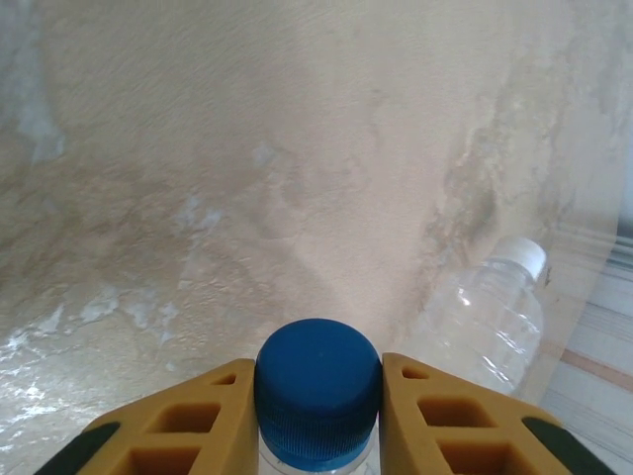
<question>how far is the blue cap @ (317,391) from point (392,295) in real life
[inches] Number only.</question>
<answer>6</answer>
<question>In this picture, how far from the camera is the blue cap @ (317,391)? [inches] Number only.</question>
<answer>3</answer>
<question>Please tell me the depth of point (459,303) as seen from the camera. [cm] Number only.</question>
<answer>23</answer>
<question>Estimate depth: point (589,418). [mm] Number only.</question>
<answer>661</answer>
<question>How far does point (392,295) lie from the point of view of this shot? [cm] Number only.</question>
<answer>22</answer>
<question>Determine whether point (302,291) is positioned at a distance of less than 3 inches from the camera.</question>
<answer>nope</answer>
